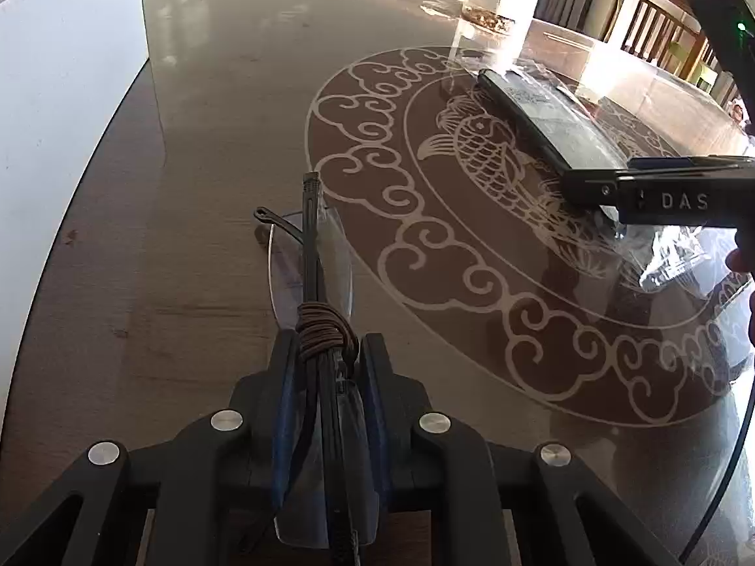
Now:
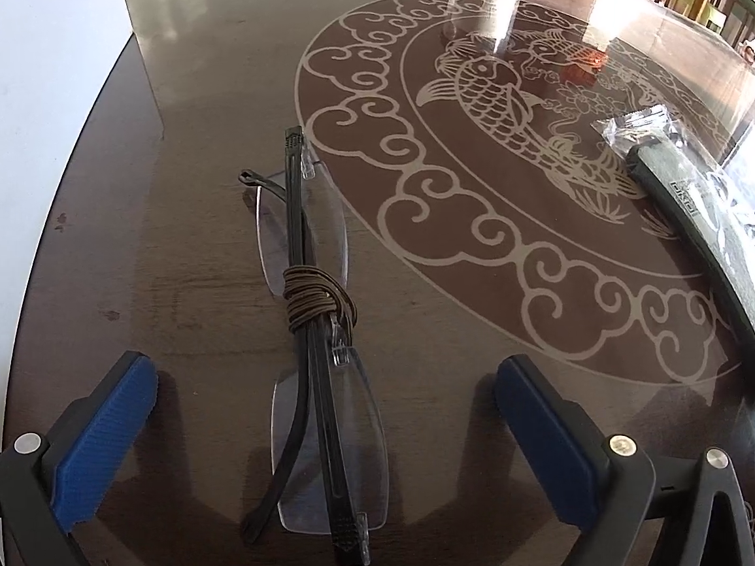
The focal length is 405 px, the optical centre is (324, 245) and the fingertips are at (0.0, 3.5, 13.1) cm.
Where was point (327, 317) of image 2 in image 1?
[335, 350]
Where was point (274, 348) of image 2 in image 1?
[278, 376]
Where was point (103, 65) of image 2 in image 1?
[120, 88]
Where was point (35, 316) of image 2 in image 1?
[41, 328]
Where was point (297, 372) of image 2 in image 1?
[304, 399]
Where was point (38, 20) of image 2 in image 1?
[67, 35]
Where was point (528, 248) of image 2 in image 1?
[514, 297]
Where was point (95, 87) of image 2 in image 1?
[111, 108]
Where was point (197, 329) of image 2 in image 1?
[203, 354]
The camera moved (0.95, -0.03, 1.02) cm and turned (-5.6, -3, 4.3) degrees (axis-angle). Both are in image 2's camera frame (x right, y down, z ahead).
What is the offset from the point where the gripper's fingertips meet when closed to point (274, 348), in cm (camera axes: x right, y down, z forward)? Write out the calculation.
In image 1: (278, 376)
Lens distortion: small
Corrected for the turn = (278, 376) rotated by (5.6, 3, -4.3) degrees = (308, 335)
Parallax in x = 308 - 274 = 34 px
Pixels from centre = 308 - 324 = -16 px
Depth = (focal length · move right - pixels from centre · move ahead) / parallax = (405 · 0.95 - (-16) · 1.02) / 34 = (384.75 - (-16.32)) / 34 = 401.07 / 34 = 11.8 cm
Right of the camera = (x - centre x) · depth / focal length = (274 - 324) · 11.8 / 405 = -1.5 cm
Down from the camera = (y - centre y) · depth / focal length = (348 - 245) · 11.8 / 405 = 3.0 cm
Offset = (right, down, depth) - fingertips = (-1.5, 3.0, 11.8) - (0.0, 3.5, 13.1) = (-1.5, -0.5, -1.3) cm
Between the fingers? yes
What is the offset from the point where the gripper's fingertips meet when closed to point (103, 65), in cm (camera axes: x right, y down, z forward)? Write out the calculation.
In image 1: (120, 88)
Lens distortion: too large to triangulate
Depth by eye ≈ 20.0 cm
Right of the camera ≈ -13.3 cm
Down from the camera ≈ -10.9 cm
Offset = (right, down, depth) - fingertips = (-13.3, -10.9, 20.0) - (0.0, 3.5, 13.1) = (-13.3, -14.4, 6.9) cm
Between the fingers? no
